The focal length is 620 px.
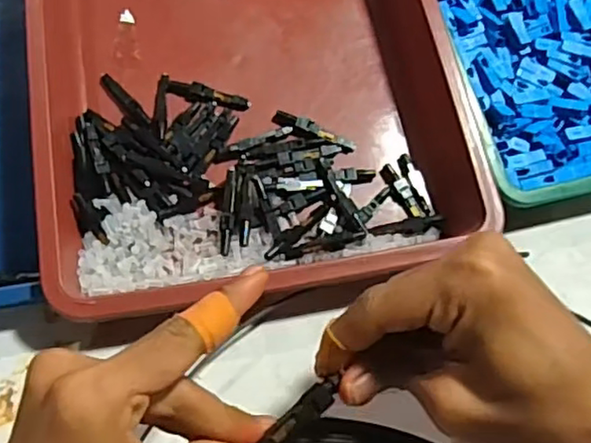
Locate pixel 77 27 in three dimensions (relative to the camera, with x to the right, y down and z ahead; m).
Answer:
(-0.159, -0.141, 0.431)

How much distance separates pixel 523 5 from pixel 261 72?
0.644ft

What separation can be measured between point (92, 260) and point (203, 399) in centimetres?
15.0

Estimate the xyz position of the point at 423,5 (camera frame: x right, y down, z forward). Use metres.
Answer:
(0.084, -0.145, 0.412)

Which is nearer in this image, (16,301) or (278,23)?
(16,301)

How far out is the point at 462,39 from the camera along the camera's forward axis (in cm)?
44.3

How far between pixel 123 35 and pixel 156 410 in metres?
0.292

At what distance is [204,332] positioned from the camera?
238 mm

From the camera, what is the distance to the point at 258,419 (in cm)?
26.8

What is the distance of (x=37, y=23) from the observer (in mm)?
380

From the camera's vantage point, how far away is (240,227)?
1.294 feet

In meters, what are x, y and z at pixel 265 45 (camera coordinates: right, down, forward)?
(-0.023, -0.130, 0.445)

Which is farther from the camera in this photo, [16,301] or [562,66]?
[562,66]

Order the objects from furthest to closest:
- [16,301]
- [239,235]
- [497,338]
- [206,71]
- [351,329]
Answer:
[206,71] → [239,235] → [16,301] → [351,329] → [497,338]

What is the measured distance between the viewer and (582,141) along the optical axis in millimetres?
431

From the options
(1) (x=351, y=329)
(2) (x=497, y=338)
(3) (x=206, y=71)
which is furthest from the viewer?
(3) (x=206, y=71)

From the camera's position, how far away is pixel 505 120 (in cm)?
42.2

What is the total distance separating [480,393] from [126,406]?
0.421 ft

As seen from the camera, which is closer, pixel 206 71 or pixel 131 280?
pixel 131 280

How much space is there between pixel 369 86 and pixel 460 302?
0.242 meters

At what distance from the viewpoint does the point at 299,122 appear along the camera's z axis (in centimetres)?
42.5

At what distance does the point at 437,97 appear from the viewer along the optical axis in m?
0.409

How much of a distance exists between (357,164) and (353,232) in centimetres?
5.4
